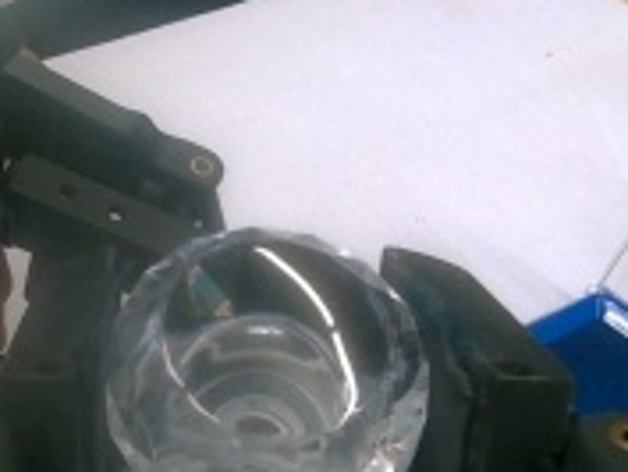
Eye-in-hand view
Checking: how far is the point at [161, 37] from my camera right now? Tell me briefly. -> I'd say 463 millimetres.
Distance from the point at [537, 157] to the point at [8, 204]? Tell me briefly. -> roughly 275 millimetres
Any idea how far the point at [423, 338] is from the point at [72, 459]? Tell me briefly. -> Estimated: 41 millimetres.
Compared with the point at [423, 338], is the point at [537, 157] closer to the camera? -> No
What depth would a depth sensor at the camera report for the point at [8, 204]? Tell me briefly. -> Roughly 142 millimetres from the viewpoint.
